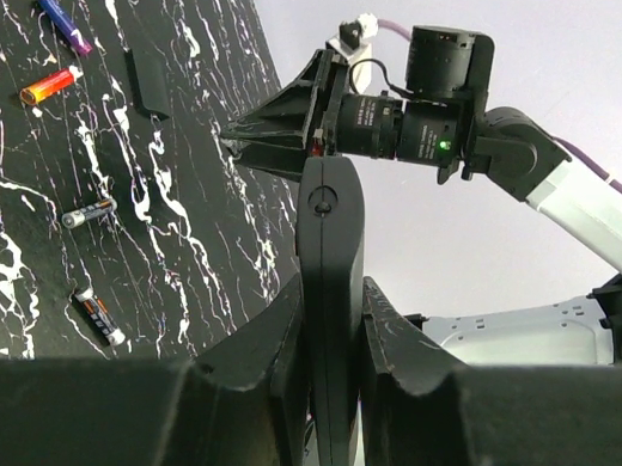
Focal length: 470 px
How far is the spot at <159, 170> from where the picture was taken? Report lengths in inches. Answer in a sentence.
The z-distance from the camera to the spot at <159, 170> is 16.3 inches.

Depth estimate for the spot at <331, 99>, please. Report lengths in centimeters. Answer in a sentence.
Measured from the camera, the spot at <331, 99> is 41.0 centimeters away.

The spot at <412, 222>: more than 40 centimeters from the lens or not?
Yes

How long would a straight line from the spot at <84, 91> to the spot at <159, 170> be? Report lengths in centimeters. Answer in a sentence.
The real-world distance between the spot at <84, 91> and the spot at <159, 170> is approximately 8.7 centimeters.

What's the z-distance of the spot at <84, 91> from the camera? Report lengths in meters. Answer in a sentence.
In camera coordinates, the spot at <84, 91> has a depth of 0.352 meters.

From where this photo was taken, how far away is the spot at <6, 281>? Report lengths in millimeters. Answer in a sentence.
The spot at <6, 281> sits 262 millimeters from the camera.

